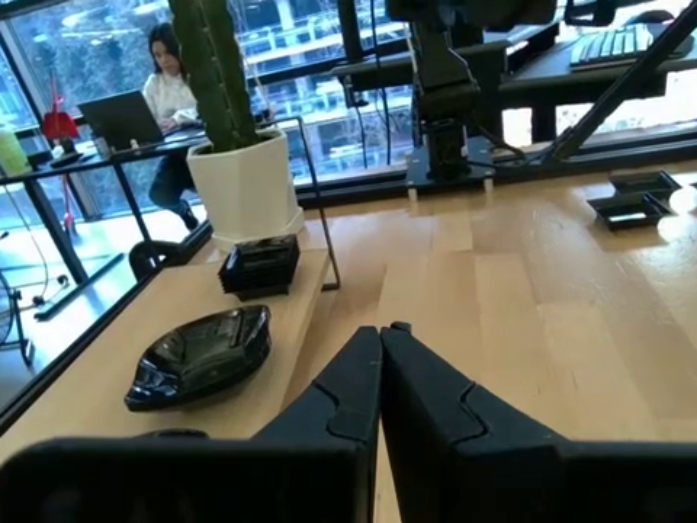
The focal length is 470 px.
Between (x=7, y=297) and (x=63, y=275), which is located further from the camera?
(x=63, y=275)

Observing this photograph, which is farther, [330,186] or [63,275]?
[63,275]

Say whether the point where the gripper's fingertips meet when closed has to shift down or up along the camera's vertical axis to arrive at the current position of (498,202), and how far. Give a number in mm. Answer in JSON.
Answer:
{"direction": "up", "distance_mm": 100}

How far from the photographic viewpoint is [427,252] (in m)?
0.55

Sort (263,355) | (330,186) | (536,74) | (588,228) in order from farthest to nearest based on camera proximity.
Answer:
(536,74)
(330,186)
(588,228)
(263,355)

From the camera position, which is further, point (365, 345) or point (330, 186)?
point (330, 186)

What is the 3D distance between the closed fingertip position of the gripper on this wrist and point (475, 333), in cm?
31.2

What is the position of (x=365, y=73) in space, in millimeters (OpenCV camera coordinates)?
(42, -481, 1207)

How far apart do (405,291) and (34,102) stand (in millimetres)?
4037

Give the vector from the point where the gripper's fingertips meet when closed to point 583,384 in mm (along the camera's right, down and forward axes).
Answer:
(156, 65, 219)

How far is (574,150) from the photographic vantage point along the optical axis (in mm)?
670

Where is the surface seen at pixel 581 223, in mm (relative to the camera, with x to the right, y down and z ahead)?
(267, -44, 544)

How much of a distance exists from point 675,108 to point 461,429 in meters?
0.88

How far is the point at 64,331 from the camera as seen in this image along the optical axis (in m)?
2.40

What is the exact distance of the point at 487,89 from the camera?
106.5cm

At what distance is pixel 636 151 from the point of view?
2.140 ft

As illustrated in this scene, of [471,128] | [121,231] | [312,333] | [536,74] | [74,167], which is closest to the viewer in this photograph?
[312,333]

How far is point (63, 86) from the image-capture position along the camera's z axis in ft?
11.25

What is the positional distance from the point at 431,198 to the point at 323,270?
30.6cm

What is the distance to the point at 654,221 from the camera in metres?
0.51

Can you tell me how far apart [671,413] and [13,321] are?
280.8 centimetres

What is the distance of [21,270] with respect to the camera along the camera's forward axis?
313.8 centimetres

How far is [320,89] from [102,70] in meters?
1.61

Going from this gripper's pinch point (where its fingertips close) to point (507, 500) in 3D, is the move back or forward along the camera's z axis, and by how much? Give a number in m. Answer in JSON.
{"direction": "back", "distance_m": 0.066}

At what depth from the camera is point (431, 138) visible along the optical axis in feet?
2.21

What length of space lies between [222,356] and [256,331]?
29 mm

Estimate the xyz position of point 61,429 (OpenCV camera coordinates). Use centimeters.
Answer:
(-20.4, 11.9, 32.6)
